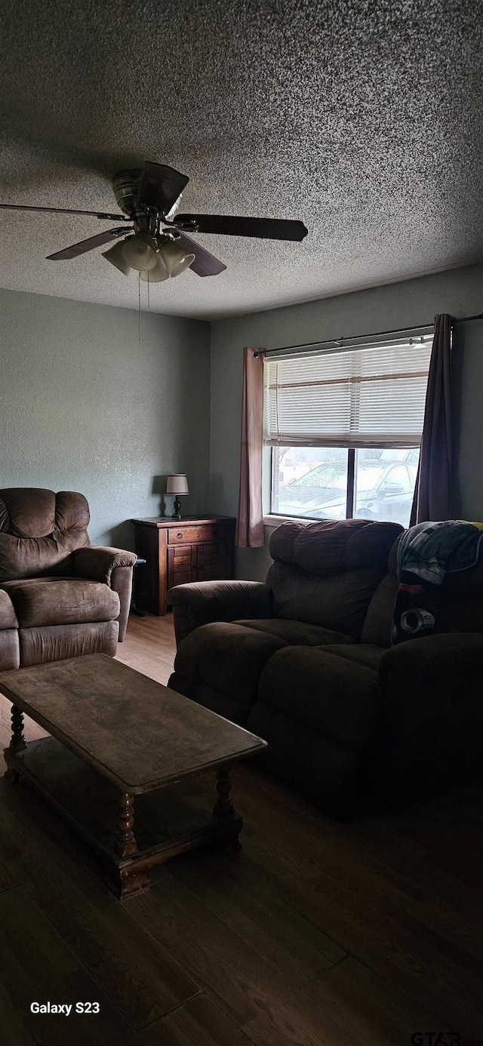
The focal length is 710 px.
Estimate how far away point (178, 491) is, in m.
5.855
